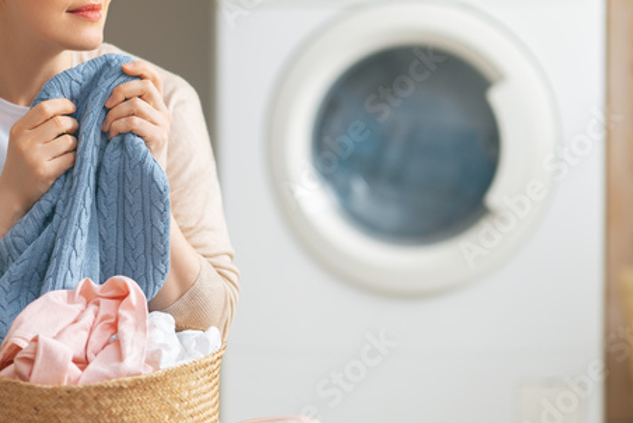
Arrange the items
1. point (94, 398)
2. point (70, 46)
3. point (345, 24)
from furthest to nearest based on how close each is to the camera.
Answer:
1. point (345, 24)
2. point (70, 46)
3. point (94, 398)

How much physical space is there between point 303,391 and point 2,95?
3.27 ft

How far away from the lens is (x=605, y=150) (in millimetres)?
2658

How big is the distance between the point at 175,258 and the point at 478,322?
41.6 inches

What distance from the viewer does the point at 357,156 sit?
225 cm

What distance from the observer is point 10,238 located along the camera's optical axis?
1257 millimetres

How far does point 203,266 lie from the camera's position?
52.5 inches

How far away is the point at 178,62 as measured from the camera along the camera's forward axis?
2.72 meters

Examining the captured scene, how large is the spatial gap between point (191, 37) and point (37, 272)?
5.03 feet

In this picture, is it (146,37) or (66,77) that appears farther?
(146,37)

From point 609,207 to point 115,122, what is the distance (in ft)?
5.29

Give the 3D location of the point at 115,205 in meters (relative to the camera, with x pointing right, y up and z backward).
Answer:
(-0.20, 0.01, -1.27)

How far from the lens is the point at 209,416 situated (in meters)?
1.25

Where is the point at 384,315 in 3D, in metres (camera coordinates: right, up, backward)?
(0.12, -0.18, -2.24)

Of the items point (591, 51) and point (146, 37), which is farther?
point (146, 37)

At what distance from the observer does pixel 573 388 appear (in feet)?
7.51

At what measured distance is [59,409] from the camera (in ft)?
3.69

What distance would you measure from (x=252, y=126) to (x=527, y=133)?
0.47 meters

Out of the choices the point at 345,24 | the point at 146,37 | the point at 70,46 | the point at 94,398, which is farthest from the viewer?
the point at 146,37

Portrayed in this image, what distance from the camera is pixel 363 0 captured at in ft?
7.31

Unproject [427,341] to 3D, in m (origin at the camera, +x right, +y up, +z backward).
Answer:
(0.19, -0.22, -2.25)

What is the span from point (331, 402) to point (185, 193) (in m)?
0.94
